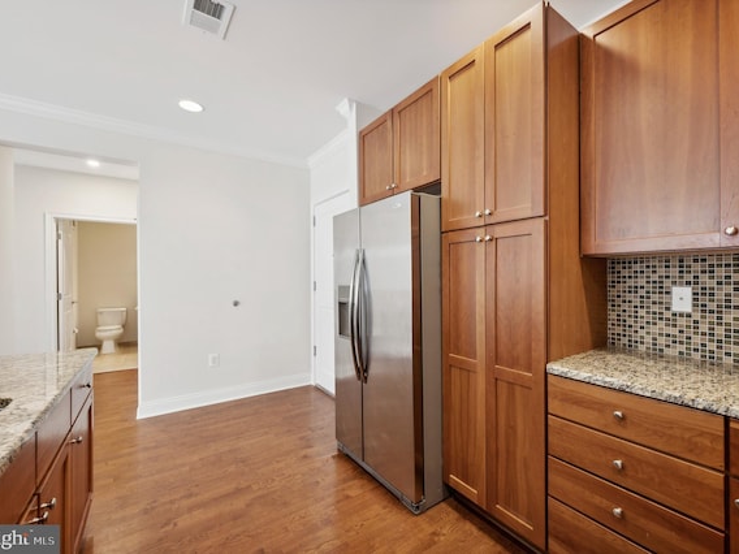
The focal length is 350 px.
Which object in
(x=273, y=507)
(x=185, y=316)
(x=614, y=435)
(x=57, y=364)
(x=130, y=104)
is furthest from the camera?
(x=185, y=316)

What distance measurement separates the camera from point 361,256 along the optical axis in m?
2.20

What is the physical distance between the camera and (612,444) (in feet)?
4.05

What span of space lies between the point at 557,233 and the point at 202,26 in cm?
216

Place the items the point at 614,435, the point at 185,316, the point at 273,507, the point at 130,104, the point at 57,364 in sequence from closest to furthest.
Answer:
the point at 614,435
the point at 57,364
the point at 273,507
the point at 130,104
the point at 185,316

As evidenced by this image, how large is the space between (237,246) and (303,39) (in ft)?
7.45

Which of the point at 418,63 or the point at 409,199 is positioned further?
the point at 418,63

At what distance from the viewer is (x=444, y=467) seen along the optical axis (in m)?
1.93

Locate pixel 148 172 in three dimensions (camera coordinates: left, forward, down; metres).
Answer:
(2.05, 3.36, -0.98)

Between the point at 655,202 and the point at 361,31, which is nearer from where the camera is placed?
the point at 655,202

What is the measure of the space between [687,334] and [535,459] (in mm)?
894

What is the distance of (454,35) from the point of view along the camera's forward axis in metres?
2.00

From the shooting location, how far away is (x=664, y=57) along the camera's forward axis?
1.33 metres

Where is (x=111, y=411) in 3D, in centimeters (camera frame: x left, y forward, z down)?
(244, 344, 128)

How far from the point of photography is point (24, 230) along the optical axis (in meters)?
4.12

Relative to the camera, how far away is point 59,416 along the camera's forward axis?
4.10ft

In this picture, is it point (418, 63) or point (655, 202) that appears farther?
point (418, 63)

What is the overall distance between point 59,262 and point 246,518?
4.20 meters

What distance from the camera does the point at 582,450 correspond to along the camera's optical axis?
1.32 m

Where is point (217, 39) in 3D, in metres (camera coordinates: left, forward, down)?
(0.88, 2.08, -1.39)

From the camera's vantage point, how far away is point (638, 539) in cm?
117

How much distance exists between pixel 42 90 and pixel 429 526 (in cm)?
389

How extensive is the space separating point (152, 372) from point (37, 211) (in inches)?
101
